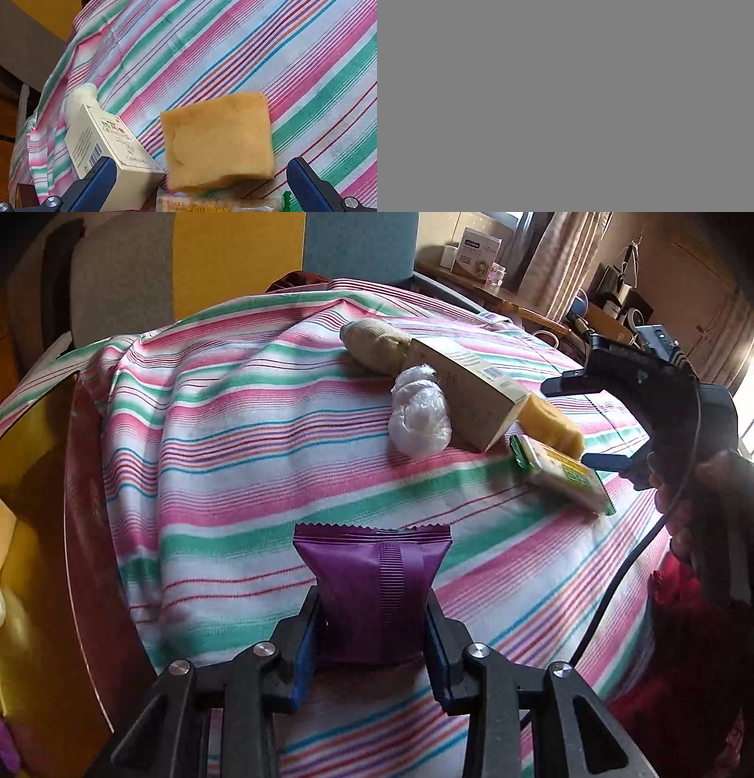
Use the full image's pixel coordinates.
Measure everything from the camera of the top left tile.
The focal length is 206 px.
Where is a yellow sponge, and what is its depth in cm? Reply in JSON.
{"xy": [219, 141], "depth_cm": 11.8}
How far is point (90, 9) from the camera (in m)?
0.301
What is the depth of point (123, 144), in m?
0.164
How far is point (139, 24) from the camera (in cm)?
25.4
